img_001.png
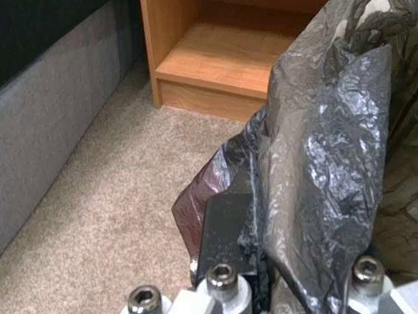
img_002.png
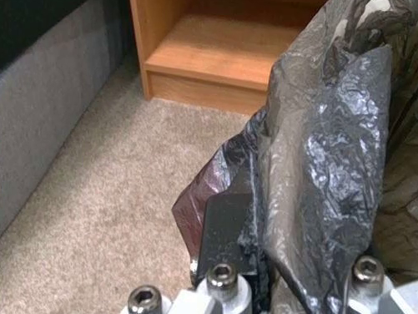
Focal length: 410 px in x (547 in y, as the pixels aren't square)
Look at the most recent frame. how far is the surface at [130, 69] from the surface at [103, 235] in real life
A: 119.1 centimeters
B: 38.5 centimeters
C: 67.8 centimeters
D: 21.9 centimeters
B
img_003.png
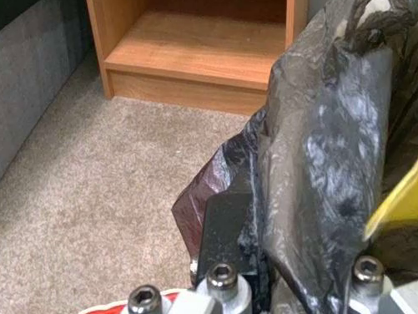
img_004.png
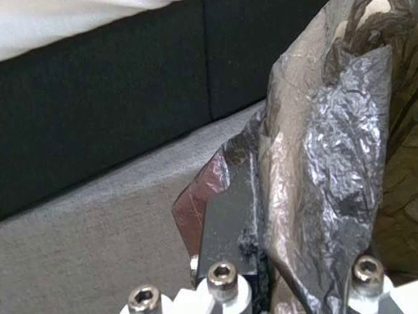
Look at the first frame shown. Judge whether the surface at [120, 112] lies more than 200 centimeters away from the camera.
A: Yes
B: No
B
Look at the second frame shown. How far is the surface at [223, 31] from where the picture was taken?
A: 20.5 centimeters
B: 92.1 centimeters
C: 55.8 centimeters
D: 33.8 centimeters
B
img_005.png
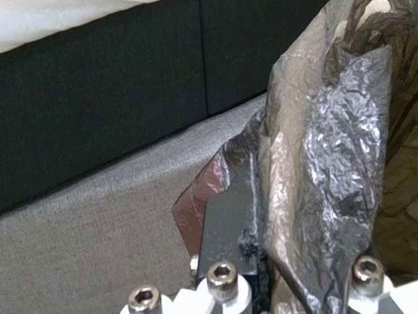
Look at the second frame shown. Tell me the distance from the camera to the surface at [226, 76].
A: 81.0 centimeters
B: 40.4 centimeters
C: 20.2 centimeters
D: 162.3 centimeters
A
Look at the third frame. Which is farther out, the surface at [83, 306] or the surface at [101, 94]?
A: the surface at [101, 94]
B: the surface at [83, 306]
A
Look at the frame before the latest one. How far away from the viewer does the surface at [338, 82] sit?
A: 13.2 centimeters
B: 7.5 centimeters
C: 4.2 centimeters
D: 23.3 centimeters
A
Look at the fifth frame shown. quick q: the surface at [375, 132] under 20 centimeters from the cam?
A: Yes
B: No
A
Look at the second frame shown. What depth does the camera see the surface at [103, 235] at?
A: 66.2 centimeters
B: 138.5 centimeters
A
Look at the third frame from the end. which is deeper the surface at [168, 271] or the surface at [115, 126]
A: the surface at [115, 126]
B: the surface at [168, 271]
A
